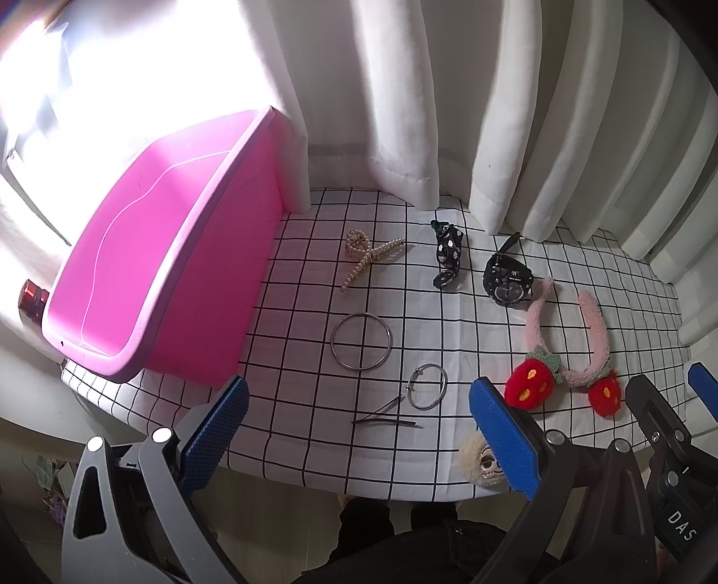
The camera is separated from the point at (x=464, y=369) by 297 millimetres.
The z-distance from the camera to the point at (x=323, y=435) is 275 millimetres.
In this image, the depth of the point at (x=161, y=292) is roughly 152 millimetres.
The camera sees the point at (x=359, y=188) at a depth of 449 millimetres.
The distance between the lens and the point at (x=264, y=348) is 327 millimetres.
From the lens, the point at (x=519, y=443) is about 66 millimetres away.
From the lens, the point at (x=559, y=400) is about 264 millimetres away.
